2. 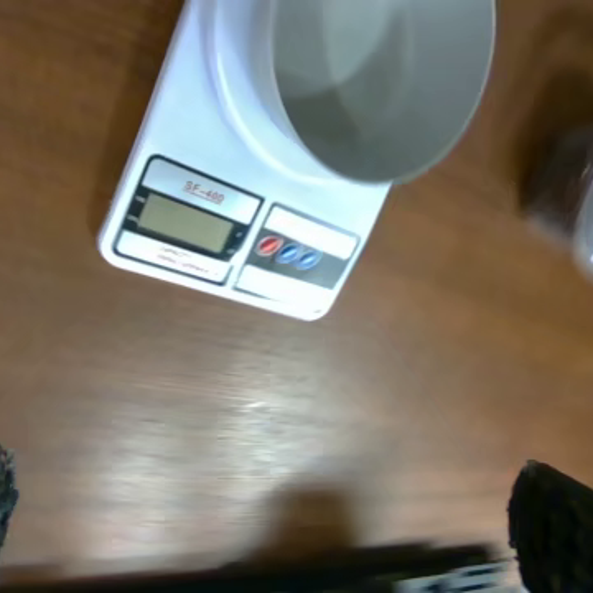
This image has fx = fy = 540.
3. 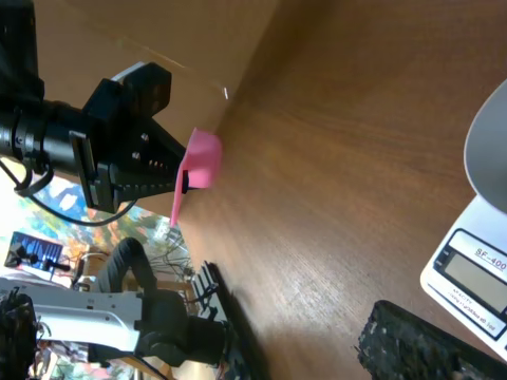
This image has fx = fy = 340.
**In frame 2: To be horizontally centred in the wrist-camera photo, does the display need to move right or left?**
right

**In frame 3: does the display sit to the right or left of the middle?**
right

